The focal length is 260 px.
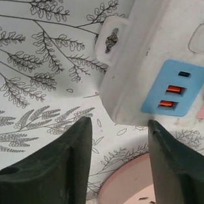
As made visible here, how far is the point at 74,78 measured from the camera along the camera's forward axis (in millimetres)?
151

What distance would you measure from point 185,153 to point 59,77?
0.086 meters

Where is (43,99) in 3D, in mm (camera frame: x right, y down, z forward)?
(-34, -2, 154)

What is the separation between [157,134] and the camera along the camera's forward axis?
0.373ft

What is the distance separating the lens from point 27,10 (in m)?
0.121

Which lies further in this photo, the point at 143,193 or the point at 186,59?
the point at 143,193

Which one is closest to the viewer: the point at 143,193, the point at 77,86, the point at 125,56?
the point at 125,56

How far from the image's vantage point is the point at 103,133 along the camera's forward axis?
7.34 inches

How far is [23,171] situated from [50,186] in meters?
0.013

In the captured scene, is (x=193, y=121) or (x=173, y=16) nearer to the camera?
(x=173, y=16)

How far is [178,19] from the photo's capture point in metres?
0.110

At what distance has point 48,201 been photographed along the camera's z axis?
63 mm

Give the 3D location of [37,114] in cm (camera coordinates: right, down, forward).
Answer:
(-3.9, 0.8, 15.9)

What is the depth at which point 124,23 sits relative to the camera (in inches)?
5.31

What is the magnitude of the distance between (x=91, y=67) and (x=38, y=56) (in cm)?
3.1

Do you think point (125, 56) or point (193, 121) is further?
point (193, 121)

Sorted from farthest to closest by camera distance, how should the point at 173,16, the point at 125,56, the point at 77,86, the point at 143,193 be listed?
the point at 143,193 > the point at 77,86 > the point at 125,56 > the point at 173,16

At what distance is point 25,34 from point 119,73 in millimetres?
51

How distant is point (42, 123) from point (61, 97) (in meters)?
0.022

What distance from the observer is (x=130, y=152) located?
209 mm

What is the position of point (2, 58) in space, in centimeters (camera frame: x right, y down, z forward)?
(-5.0, -2.3, 13.2)

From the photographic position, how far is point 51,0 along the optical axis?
122mm
